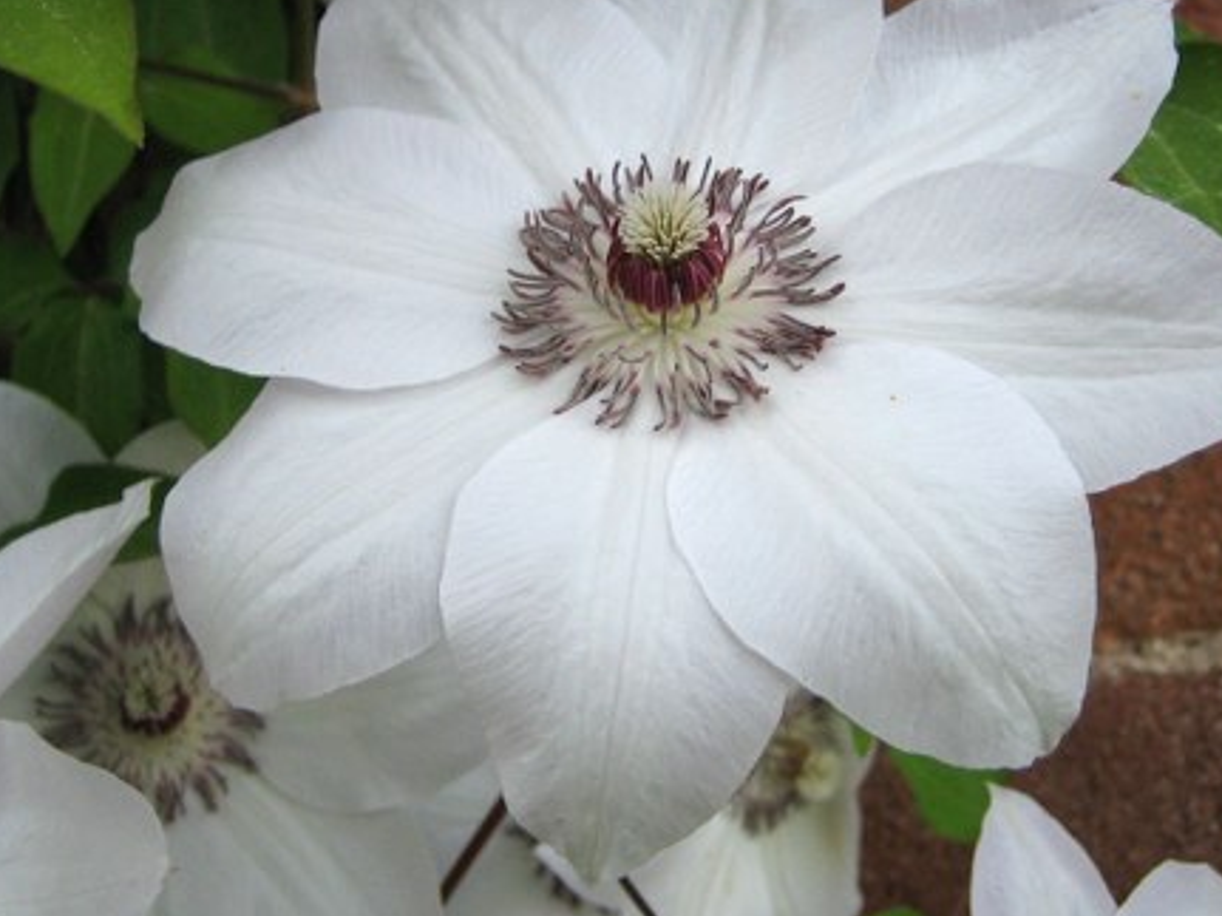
From the viewpoint of this photo, the spot at pixel (832, 755) is 47.3 cm away.
Ranking the white clematis flower near (696, 353) and the spot at pixel (1172, 520) by depth, the farther comes out as the spot at pixel (1172, 520).
The image puts the flower center near (664, 290) at a depth of 36.8 cm.
The large white petal near (1084, 307) appears at a camera distance of 35.2 cm.
The range from the camera to the spot at pixel (307, 528) is 35.0 cm.
From where the picture was taken, the spot at pixel (418, 180) is about 36.8 cm away.
